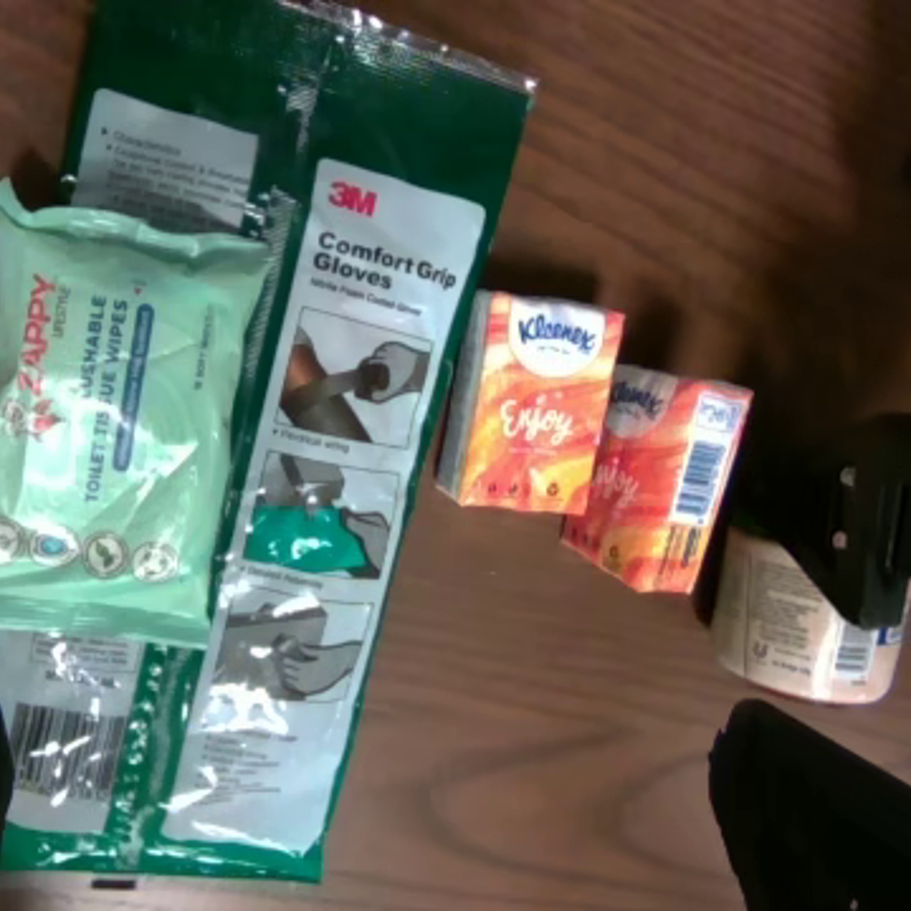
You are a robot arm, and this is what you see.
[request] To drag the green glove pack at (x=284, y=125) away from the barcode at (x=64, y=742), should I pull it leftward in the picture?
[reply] No.
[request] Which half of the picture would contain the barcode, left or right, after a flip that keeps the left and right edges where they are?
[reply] Left.
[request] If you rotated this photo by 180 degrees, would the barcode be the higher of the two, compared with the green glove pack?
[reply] Yes.
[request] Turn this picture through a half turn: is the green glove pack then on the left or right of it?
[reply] Right.
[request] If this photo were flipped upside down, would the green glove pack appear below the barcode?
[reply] Yes.
